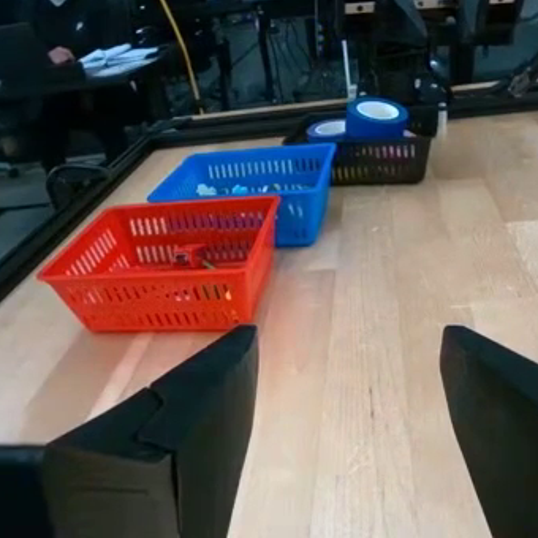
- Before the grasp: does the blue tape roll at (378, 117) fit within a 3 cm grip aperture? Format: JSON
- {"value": false}
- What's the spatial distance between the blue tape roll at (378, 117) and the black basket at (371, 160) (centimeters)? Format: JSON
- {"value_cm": 4}
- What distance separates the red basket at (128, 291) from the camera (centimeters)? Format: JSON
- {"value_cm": 34}
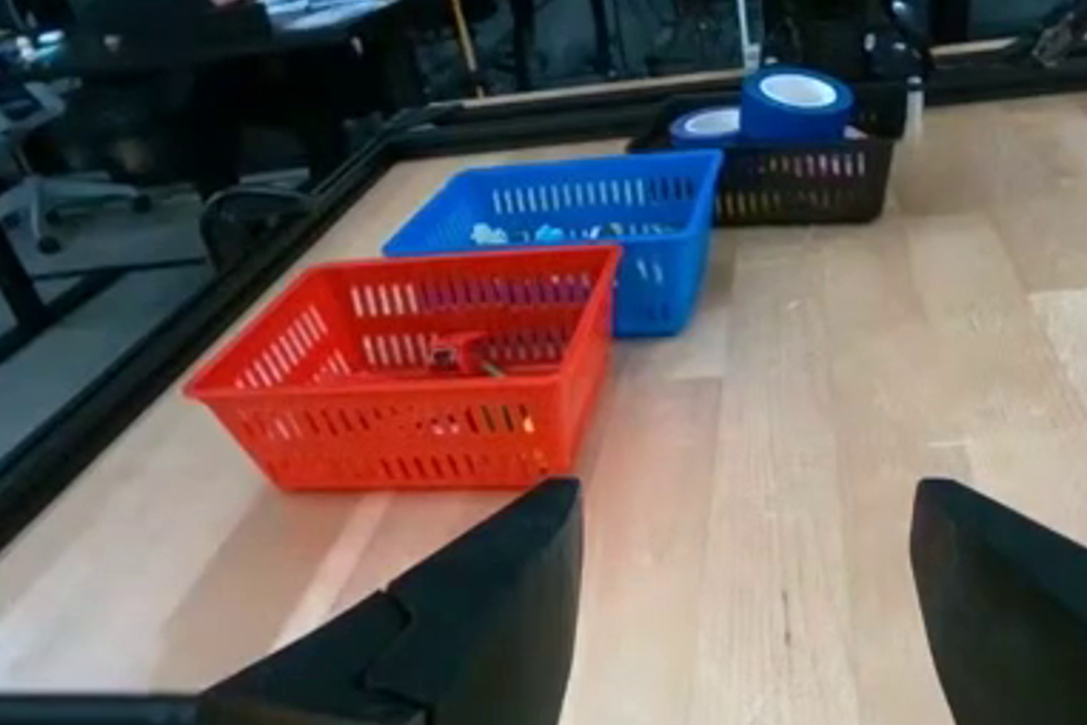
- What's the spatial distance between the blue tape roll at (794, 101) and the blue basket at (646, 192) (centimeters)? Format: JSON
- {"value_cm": 10}
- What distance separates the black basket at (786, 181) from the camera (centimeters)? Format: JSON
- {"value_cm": 52}
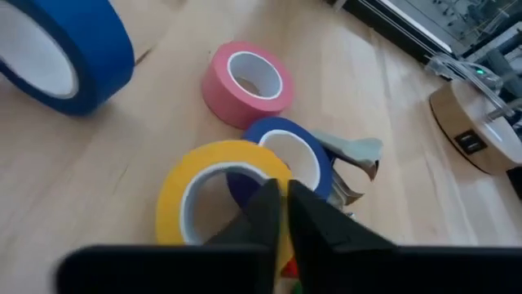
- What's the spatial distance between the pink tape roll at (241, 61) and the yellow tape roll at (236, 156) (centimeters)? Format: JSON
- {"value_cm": 10}
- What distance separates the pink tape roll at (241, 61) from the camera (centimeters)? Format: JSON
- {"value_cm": 19}
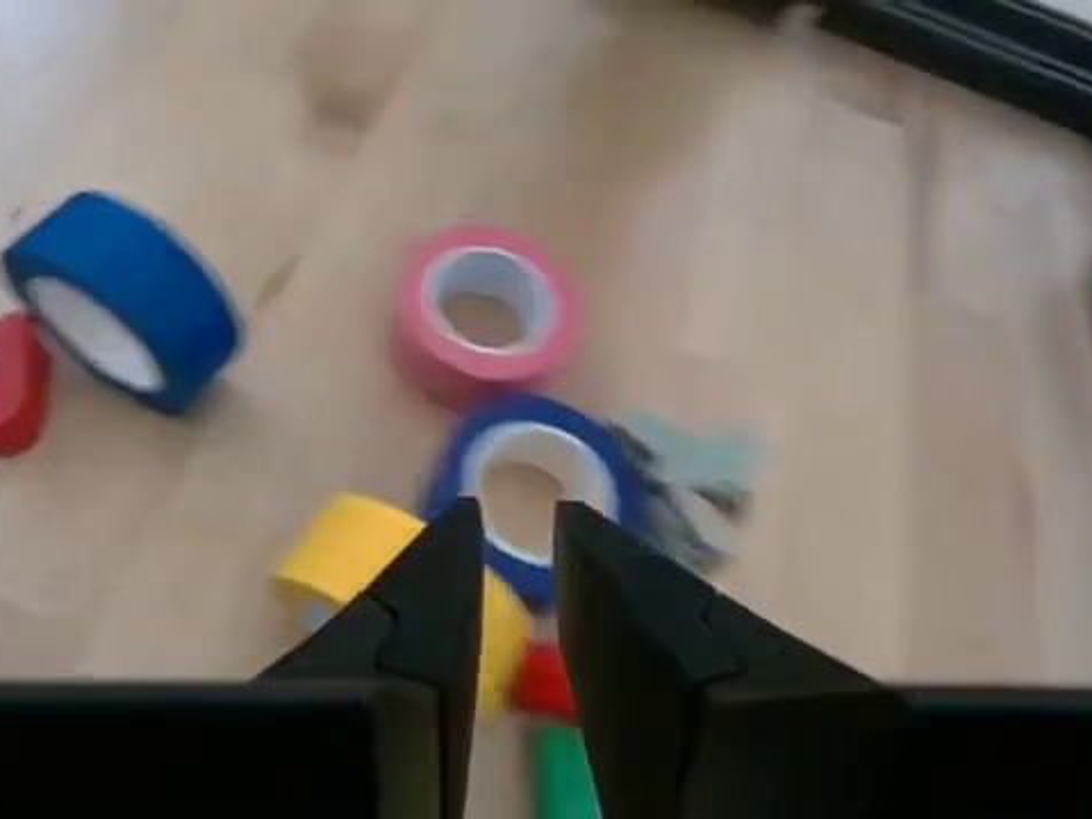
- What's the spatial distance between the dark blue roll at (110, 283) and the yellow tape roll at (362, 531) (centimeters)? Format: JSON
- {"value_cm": 9}
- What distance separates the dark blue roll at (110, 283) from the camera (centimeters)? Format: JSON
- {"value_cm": 18}
